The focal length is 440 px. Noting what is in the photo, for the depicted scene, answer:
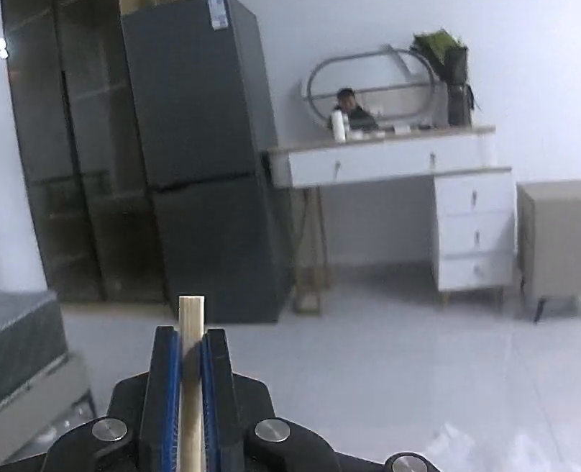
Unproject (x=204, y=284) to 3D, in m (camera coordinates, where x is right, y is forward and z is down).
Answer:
(-0.365, 1.874, 0.209)

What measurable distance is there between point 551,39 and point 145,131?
1988 mm

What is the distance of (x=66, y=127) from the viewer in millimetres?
1910

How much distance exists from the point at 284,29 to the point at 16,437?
2018mm

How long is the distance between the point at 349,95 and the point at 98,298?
5.259 ft

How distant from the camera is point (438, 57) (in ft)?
5.858

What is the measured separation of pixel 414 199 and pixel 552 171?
74.6cm

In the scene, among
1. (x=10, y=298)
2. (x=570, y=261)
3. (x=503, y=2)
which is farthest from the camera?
(x=503, y=2)

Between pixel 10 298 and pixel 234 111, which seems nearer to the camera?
pixel 10 298

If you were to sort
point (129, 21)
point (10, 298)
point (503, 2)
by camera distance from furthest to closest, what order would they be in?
point (503, 2), point (129, 21), point (10, 298)

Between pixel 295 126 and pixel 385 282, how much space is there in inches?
34.32

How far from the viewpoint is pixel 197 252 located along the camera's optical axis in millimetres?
1837

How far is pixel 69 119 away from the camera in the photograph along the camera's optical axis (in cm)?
189.8

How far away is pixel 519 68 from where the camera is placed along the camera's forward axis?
1.828 m

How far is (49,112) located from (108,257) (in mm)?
799

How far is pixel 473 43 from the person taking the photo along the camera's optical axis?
1846 mm

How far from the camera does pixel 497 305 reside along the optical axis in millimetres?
1752

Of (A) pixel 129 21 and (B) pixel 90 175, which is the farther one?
(B) pixel 90 175

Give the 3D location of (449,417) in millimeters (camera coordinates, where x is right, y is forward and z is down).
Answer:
(467, 1124, 498)

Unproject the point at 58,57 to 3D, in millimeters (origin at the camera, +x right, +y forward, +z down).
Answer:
(-1097, 1829, -885)

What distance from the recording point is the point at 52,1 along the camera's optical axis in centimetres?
175.6

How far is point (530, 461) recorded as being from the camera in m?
0.817
